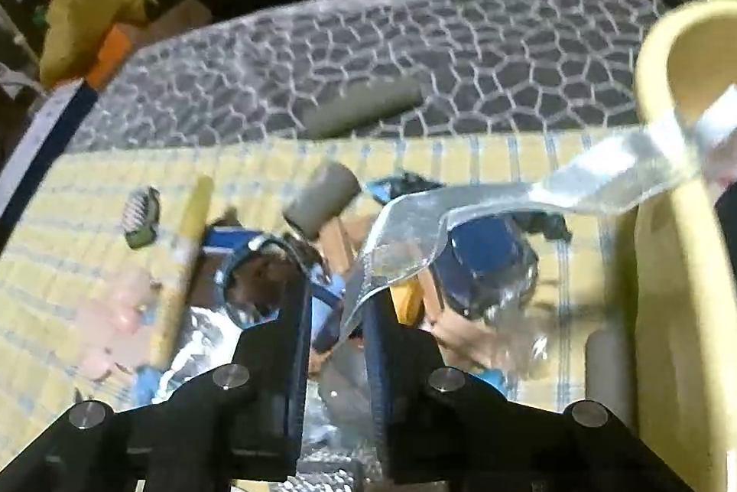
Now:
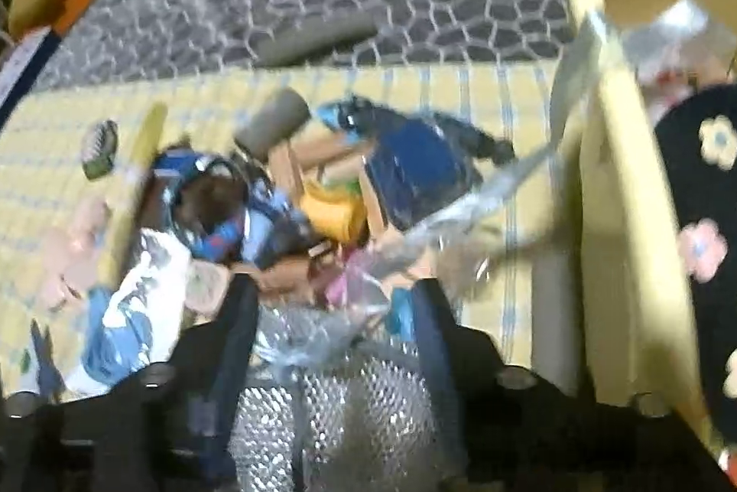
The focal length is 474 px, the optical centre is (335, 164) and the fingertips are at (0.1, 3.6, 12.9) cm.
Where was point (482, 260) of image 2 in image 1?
[538, 340]
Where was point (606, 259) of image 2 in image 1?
[661, 338]
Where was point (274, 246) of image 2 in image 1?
[332, 331]
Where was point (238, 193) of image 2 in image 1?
[293, 275]
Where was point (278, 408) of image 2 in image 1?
[338, 489]
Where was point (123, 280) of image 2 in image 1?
[174, 359]
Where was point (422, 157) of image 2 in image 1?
[479, 238]
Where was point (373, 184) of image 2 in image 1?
[428, 264]
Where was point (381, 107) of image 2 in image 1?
[432, 182]
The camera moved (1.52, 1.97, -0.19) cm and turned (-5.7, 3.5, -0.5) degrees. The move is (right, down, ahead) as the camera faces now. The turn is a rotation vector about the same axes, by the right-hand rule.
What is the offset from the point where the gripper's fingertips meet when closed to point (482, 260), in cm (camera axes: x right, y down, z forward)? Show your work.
In image 1: (538, 340)
Lens distortion: too large to triangulate
Depth: about 24.1 cm
Right of the camera: about 7.8 cm
Down from the camera: about 5.1 cm
From the fingertips = (right, down, depth) - fingertips = (7.8, 5.1, 24.1) - (0.1, 3.6, 12.9) = (7.7, 1.5, 11.2) cm
Between the fingers? no
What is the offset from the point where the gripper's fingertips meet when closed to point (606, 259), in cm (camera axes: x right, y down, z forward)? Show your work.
In image 1: (661, 338)
Lens distortion: too large to triangulate
Depth: about 15.3 cm
Right of the camera: about 10.1 cm
Down from the camera: about 3.6 cm
From the fingertips = (right, down, depth) - fingertips = (10.1, 3.6, 15.3) - (0.1, 3.6, 12.9) = (10.0, 0.0, 2.4) cm
Between the fingers? no
